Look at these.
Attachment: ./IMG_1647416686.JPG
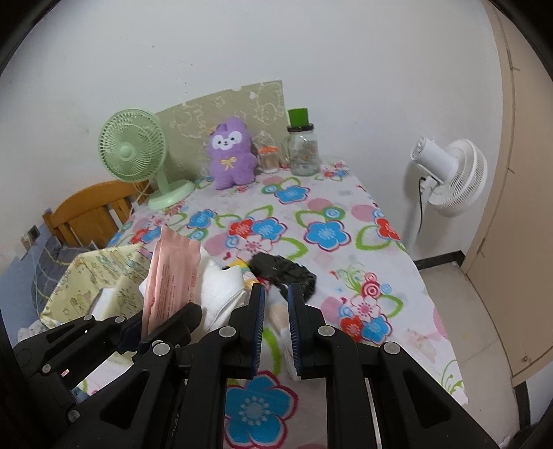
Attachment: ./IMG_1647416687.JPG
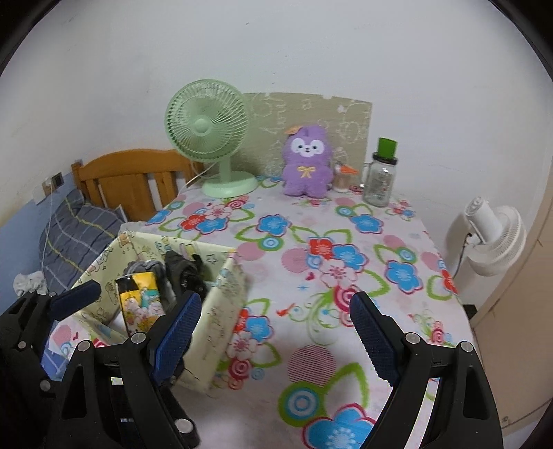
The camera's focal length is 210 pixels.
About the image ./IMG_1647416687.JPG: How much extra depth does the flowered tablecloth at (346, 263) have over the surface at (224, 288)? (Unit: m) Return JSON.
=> {"estimate_m": 0.155}
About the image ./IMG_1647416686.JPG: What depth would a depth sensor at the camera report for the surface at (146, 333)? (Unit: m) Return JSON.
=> {"estimate_m": 0.102}
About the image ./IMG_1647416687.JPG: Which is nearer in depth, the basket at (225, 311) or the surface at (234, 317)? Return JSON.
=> {"estimate": "basket at (225, 311)"}
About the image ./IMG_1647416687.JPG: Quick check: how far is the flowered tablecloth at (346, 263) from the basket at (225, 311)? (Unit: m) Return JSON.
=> {"estimate_m": 0.237}
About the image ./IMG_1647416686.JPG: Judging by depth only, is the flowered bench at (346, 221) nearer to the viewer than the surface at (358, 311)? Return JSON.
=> {"estimate": false}
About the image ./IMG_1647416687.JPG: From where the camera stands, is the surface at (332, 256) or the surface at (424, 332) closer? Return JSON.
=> {"estimate": "surface at (424, 332)"}
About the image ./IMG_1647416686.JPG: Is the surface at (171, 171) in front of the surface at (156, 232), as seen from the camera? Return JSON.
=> {"estimate": false}
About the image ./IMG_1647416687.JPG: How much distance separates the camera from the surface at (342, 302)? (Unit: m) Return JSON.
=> {"estimate_m": 0.295}
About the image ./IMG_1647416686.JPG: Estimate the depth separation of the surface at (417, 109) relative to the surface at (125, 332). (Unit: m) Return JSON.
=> {"estimate_m": 0.445}
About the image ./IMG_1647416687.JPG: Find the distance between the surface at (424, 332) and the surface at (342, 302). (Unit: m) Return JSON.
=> {"estimate_m": 0.144}
